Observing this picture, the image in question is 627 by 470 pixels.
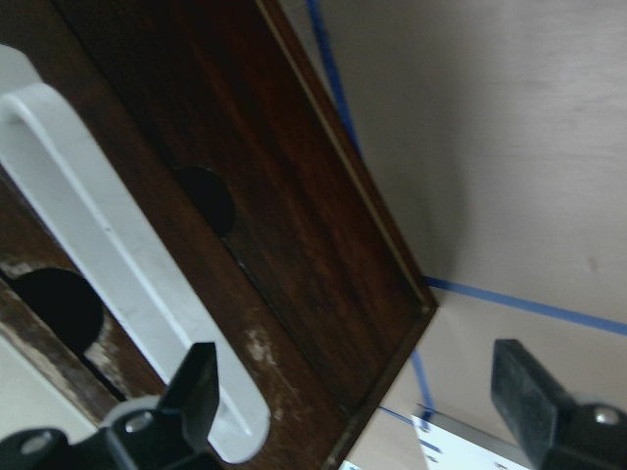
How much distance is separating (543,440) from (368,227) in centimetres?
19.9

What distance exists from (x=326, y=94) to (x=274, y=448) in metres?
0.204

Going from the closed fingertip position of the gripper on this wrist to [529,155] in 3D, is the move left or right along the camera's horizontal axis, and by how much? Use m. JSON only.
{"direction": "right", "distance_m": 0.094}

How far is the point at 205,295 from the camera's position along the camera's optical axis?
0.223m

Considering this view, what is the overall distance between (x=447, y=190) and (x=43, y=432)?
0.771 ft

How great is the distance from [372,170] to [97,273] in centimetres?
17.9

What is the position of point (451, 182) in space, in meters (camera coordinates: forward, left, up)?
(0.271, -0.077, 0.030)

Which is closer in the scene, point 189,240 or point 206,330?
point 206,330

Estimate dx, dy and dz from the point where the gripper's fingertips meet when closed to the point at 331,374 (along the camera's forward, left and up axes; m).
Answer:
(0.113, 0.005, -0.045)

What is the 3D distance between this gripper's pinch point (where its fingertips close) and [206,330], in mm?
62

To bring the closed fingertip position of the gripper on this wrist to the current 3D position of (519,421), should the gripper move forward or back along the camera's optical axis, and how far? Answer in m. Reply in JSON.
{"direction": "back", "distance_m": 0.035}

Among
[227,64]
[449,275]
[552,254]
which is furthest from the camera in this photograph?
[449,275]

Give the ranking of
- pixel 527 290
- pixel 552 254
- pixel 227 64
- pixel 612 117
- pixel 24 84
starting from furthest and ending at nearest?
pixel 527 290 → pixel 552 254 → pixel 227 64 → pixel 612 117 → pixel 24 84

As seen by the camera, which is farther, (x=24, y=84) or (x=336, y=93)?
(x=336, y=93)

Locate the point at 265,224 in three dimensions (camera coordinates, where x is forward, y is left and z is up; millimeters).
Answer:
(248, 31, 5)

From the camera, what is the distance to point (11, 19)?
0.177 m

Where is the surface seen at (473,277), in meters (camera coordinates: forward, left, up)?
(0.309, -0.103, -0.030)

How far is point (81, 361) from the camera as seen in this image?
0.189 metres

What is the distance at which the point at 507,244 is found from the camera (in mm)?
275

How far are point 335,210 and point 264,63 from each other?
9.4 centimetres

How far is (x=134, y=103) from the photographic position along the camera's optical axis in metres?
0.206

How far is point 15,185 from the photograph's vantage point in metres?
0.174

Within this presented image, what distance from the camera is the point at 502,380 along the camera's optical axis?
136 millimetres

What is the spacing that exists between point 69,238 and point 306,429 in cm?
16.1

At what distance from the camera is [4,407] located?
17.4 centimetres

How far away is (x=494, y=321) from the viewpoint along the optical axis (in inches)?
12.73
